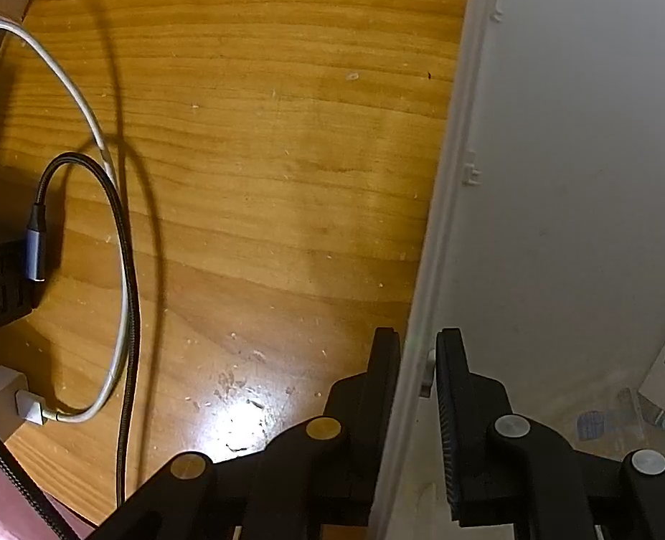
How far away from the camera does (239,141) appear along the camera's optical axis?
0.830ft

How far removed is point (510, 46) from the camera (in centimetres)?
12.5

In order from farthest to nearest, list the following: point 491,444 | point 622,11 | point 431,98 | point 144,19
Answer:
point 144,19
point 431,98
point 622,11
point 491,444

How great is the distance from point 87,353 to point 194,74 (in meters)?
0.210

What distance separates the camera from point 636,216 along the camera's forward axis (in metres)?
0.122

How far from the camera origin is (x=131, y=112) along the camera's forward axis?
26.7 cm

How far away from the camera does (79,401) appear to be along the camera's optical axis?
11.79 inches

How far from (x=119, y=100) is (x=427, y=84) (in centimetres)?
20.8

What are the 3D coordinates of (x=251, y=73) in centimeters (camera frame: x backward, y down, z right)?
(-24.8, -11.6, -5.3)

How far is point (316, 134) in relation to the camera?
24.4 centimetres

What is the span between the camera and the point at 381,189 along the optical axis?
240 millimetres

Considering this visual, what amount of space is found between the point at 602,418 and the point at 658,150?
9.6 centimetres

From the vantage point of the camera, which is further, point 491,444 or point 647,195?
point 647,195

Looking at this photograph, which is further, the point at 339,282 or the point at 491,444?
the point at 339,282

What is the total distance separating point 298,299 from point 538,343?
15.0cm

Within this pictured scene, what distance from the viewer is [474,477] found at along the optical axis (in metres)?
0.068

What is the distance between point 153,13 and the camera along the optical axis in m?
0.259

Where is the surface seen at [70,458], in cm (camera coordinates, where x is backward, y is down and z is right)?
(-31.0, 16.4, -23.2)

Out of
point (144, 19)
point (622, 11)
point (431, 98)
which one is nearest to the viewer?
point (622, 11)

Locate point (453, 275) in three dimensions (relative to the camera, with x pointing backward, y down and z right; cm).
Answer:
(-13.5, 0.2, 3.8)

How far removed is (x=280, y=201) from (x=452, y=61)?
0.127m

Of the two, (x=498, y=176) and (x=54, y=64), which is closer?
(x=498, y=176)

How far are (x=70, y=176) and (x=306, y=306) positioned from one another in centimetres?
20.2
